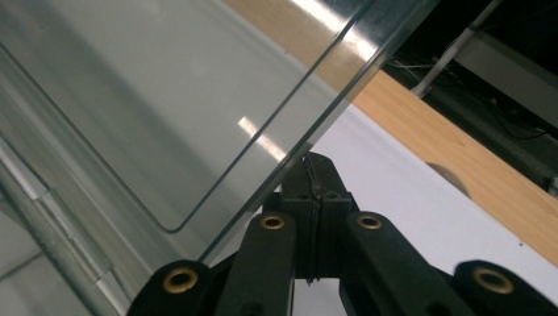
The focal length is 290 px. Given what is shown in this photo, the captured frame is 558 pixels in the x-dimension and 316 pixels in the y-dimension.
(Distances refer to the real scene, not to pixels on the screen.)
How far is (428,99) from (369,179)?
5.004 ft

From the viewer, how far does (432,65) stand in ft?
5.270

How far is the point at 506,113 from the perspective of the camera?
157.5 centimetres

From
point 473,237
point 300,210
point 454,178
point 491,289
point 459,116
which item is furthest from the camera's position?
point 459,116

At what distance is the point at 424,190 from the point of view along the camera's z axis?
0.582 feet

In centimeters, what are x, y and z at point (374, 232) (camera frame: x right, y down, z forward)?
(2.2, 1.7, 6.6)

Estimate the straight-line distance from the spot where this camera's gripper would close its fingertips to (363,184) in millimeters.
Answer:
69

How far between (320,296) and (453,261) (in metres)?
0.082

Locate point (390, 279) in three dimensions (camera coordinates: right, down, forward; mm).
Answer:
(20, 22, 52)

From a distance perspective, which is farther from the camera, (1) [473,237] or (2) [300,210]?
(1) [473,237]

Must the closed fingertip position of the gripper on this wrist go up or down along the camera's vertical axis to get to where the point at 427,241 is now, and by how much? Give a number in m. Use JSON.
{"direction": "down", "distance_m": 0.039}

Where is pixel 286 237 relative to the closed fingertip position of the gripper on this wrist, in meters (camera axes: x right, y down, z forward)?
(-0.007, 0.012, -0.047)

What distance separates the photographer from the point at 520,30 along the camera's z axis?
1.209 meters

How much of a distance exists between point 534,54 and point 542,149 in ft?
1.728

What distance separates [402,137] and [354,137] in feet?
0.218

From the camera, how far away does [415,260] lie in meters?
0.057

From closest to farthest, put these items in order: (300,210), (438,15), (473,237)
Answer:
(300,210) < (473,237) < (438,15)

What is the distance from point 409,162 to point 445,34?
1.465m

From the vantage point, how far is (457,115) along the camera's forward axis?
1.462m

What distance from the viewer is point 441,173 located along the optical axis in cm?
21.9

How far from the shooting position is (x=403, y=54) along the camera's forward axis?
165.5 cm

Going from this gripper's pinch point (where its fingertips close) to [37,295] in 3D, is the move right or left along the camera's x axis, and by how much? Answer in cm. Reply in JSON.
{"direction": "left", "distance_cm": 9.2}

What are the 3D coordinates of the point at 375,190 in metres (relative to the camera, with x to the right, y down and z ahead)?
(0.057, 0.019, 0.167)

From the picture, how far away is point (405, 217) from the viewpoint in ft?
0.530

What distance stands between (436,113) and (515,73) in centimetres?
127.5

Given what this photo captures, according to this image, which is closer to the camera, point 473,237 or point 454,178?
point 473,237

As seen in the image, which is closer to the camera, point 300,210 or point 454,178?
point 300,210
